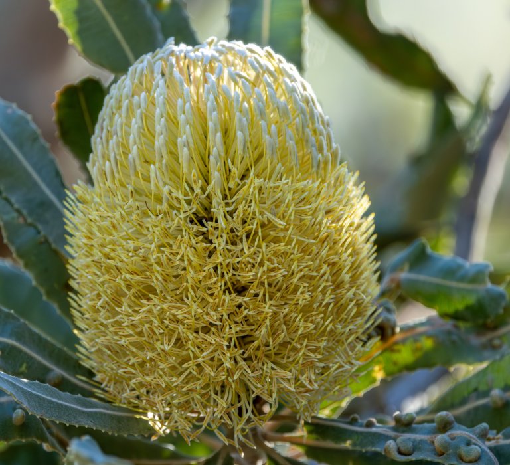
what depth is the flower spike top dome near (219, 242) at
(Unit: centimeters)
I'd say 25.6 cm.
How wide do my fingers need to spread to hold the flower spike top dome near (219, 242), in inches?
Probably around 3.1 in.
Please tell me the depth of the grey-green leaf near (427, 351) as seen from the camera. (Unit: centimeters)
Looks like 31.0 cm.
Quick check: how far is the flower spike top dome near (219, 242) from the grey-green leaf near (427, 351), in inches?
It's about 3.5 in.
